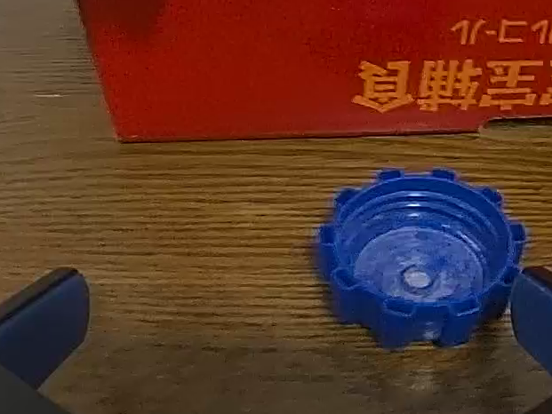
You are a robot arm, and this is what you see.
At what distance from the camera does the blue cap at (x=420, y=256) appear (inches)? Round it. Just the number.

7

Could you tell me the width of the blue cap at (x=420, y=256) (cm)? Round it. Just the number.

5

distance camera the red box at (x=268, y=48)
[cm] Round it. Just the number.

20

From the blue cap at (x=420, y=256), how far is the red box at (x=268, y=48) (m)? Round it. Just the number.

0.08

